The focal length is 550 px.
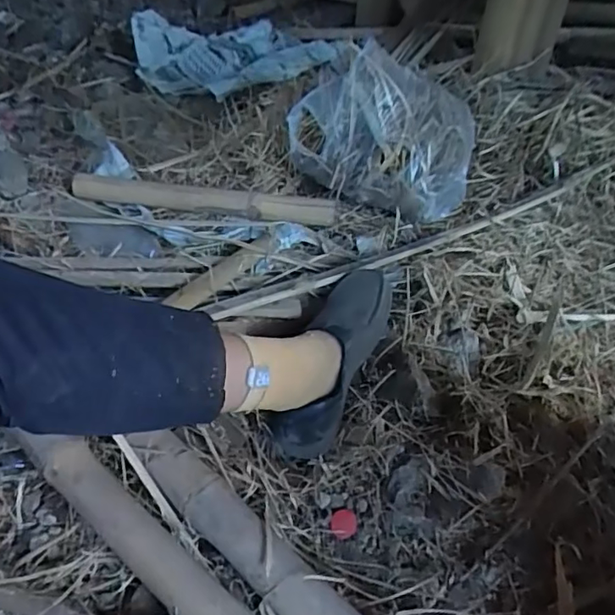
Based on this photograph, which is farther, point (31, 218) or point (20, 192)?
point (20, 192)

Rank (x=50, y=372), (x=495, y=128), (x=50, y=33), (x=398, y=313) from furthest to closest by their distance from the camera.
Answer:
1. (x=50, y=33)
2. (x=495, y=128)
3. (x=398, y=313)
4. (x=50, y=372)

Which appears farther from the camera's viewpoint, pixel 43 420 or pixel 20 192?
pixel 20 192

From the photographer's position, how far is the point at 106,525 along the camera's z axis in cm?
54.6

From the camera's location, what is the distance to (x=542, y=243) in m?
0.866

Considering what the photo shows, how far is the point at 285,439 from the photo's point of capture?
0.638m

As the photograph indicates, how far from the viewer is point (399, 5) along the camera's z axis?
140.2cm

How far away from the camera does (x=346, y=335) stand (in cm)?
67.6

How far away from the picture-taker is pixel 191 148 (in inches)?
40.07

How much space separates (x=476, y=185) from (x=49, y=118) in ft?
2.810

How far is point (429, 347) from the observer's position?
762 millimetres

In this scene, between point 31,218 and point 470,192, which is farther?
point 470,192

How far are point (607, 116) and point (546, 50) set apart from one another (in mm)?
383

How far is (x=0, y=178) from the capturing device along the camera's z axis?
90.4cm

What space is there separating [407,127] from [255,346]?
44.5cm

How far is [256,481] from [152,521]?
0.375 feet

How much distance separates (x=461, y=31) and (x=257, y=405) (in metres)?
1.215

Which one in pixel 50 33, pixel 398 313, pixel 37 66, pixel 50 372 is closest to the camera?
pixel 50 372

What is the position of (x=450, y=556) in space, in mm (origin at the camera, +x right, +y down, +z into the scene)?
(156, 272, 595)

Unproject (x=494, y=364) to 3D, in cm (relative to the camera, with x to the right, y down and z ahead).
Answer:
(26.1, 8.0, 76.2)

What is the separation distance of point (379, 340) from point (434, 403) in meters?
0.119

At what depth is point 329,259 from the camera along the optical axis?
842 mm

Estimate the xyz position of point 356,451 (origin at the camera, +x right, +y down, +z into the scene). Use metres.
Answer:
(0.058, 0.172, 0.652)
